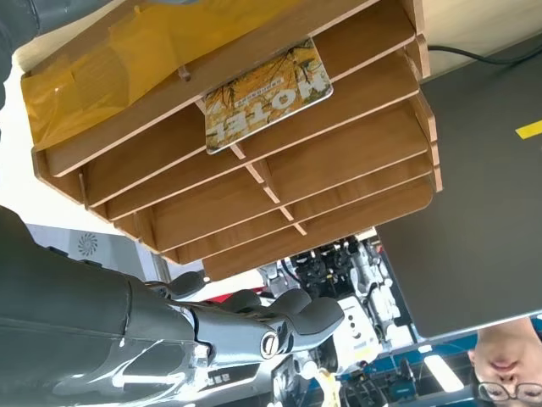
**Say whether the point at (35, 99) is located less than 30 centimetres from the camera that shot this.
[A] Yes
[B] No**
A

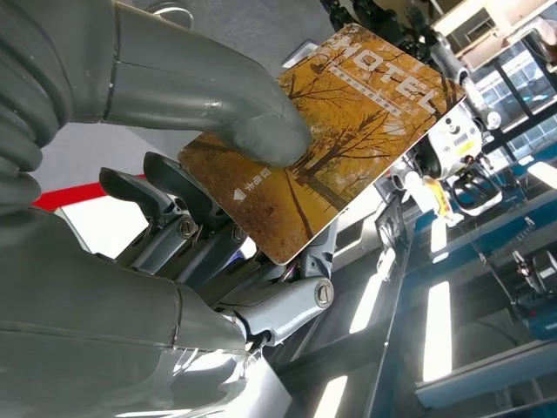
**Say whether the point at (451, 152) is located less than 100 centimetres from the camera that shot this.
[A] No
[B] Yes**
A

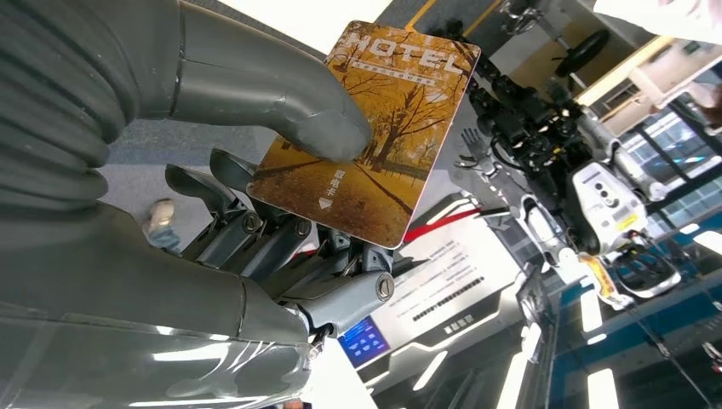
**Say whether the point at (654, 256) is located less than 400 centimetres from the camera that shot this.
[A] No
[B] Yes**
B

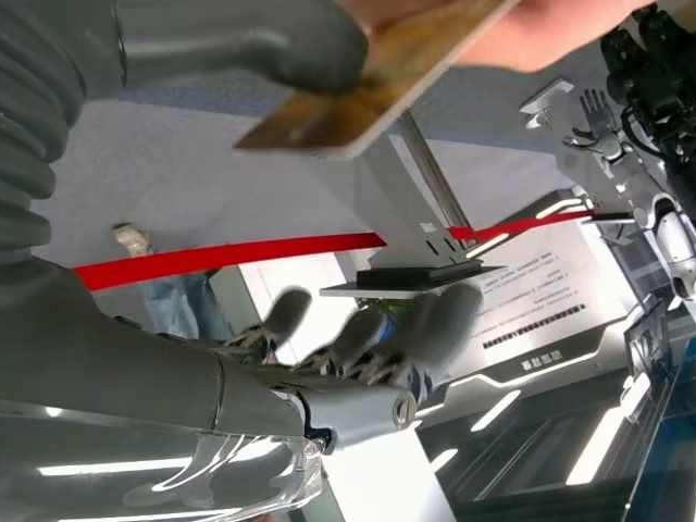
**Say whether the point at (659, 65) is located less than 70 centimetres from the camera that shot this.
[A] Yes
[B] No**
B

